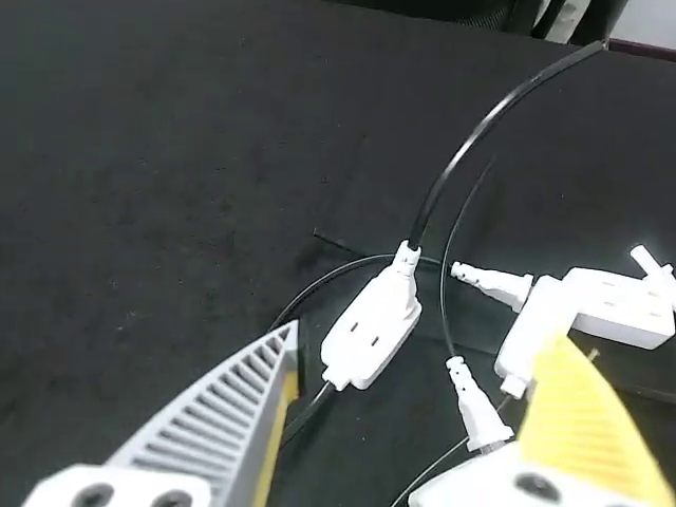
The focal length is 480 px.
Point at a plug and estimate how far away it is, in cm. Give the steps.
Position in the image: (367, 335)
Opposite edges: (330, 381), (413, 277)
Size in the image = sqrt((413 - 330)**2 + (381 - 277)**2) = 133 px
Physical size ~ 6.2 cm
Depth = focal length * physical size / size in the image = 480 * 6.2 / 133 = 22.4 cm
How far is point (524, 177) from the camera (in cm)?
30.6
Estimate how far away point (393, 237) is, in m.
0.28
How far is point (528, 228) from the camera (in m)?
0.29
